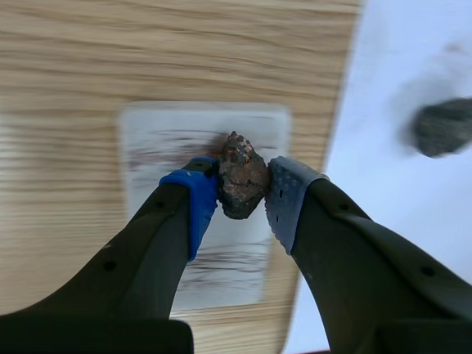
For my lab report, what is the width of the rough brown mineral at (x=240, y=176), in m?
Approximately 0.023 m
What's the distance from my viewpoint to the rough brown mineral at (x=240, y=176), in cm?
Approximately 13.7 cm
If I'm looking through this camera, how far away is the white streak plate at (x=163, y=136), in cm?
Approximately 11.6 cm
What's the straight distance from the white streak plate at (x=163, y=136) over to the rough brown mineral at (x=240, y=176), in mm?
Approximately 39 mm
